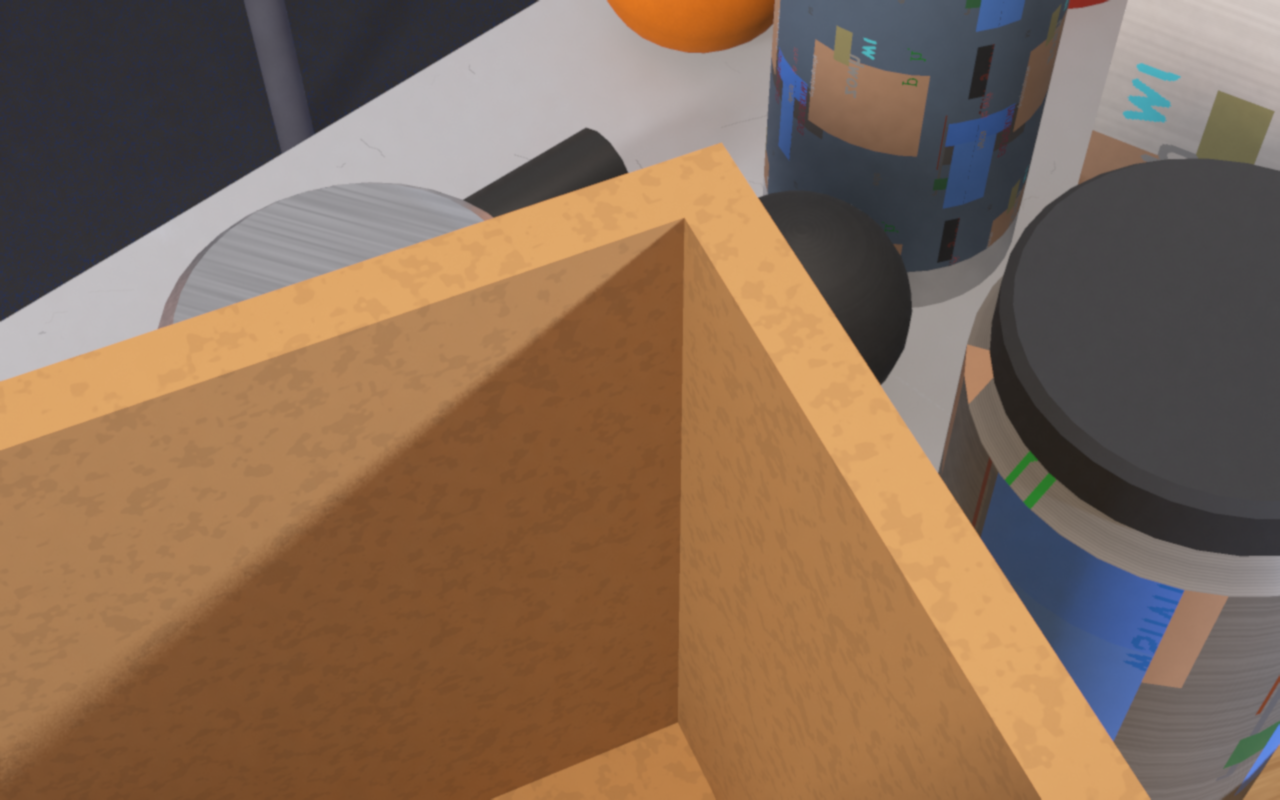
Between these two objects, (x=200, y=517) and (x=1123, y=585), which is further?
(x=1123, y=585)

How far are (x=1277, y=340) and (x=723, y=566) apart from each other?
3.91 inches

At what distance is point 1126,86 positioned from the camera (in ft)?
1.112

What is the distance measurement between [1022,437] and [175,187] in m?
1.182

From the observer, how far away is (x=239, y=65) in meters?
1.463

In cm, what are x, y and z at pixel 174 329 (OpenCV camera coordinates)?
(-6.5, -1.0, 24.8)

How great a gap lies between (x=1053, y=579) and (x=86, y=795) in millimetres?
173

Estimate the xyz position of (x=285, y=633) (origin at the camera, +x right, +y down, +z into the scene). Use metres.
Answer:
(-0.060, 0.039, 0.300)

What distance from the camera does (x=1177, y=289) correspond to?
11.69 inches

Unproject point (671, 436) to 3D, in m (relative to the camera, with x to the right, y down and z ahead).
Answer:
(0.005, 0.006, 0.303)

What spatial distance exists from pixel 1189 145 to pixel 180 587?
204mm

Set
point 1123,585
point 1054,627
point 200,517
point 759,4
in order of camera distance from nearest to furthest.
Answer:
point 200,517
point 1123,585
point 1054,627
point 759,4

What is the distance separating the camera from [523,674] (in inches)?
13.64

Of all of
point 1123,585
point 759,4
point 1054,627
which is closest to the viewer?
point 1123,585

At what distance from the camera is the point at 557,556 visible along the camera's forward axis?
1.042 feet

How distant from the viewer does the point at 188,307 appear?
1.086 ft

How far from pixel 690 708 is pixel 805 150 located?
0.146m

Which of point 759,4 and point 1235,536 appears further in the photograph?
point 759,4

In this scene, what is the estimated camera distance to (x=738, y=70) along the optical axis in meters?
0.524

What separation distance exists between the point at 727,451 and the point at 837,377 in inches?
1.67

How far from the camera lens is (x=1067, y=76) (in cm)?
52.1

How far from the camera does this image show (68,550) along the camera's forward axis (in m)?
0.258

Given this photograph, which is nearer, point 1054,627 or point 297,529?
point 297,529
